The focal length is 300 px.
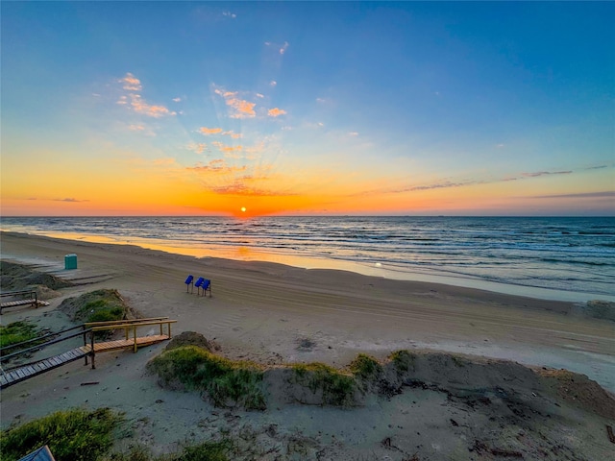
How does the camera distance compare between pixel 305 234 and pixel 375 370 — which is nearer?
pixel 375 370

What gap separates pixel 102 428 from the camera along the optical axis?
471cm

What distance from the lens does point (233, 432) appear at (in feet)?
15.6

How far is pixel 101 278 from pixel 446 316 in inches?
672

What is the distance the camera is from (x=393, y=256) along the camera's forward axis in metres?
26.9

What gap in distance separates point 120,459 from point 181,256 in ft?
72.7

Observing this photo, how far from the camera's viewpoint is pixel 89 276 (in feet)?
54.2

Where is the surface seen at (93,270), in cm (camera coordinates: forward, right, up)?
(1806, -1284, -240)

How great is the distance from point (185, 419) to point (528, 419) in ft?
19.4

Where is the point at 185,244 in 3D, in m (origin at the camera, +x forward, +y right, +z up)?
(36.28, -14.67, -1.68)

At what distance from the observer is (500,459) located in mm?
4359

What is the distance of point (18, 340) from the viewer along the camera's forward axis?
813cm

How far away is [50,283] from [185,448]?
46.5 feet

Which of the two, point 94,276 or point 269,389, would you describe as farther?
point 94,276

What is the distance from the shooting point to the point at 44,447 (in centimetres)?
336

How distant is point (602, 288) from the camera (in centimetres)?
1562

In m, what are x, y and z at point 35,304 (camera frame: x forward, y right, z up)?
(11.12, -10.08, -2.76)

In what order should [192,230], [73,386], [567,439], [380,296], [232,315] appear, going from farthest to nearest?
[192,230] → [380,296] → [232,315] → [73,386] → [567,439]

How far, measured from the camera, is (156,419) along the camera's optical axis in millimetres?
5027

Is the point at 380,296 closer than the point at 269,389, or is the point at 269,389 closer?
the point at 269,389

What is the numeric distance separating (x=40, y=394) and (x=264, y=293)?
28.0ft

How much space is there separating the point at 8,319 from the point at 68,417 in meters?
7.82

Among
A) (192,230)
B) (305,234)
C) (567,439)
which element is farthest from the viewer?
(192,230)
